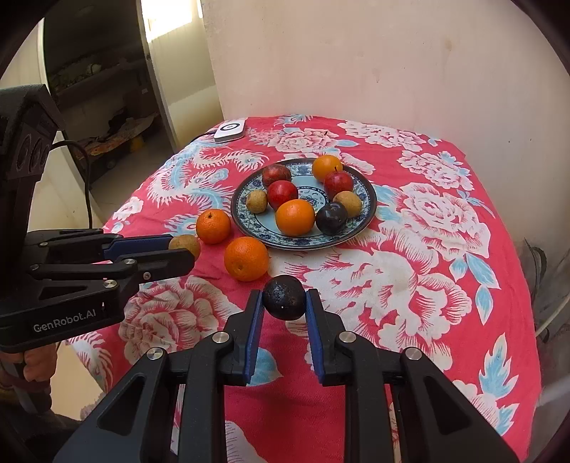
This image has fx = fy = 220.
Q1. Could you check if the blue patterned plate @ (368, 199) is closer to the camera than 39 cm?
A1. Yes

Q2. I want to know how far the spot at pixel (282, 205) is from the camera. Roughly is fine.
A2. Approximately 19 cm

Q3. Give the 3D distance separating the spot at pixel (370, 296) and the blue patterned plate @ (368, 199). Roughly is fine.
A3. Approximately 10 cm

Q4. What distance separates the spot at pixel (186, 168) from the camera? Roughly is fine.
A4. Approximately 33 cm

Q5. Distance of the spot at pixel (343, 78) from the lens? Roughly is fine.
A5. Approximately 34 cm

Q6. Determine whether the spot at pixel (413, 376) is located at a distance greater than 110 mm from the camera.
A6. No

